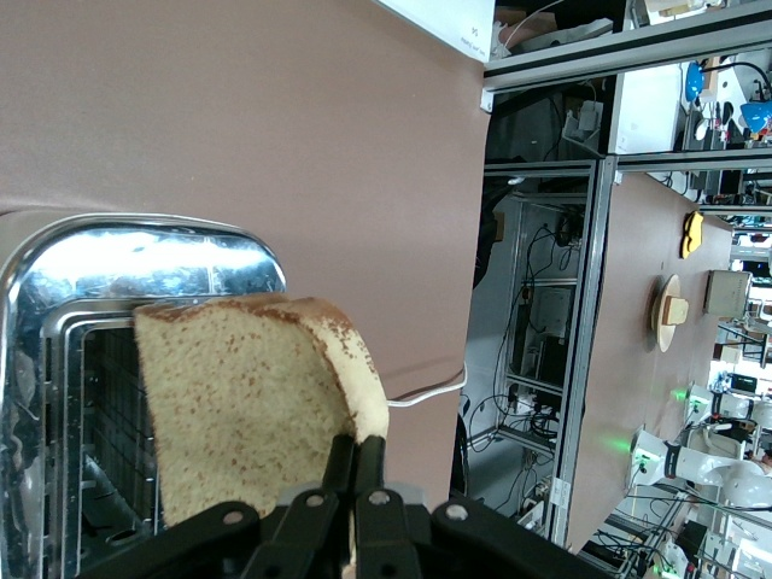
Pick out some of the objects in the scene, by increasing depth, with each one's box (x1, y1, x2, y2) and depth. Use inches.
silver metal toaster: [0, 211, 285, 579], 9.0 in
blue plastic object: [684, 62, 704, 103], 66.2 in
round wooden plate: [651, 275, 680, 352], 69.2 in
yellow object: [680, 211, 703, 259], 77.1 in
beige box: [704, 270, 751, 318], 97.5 in

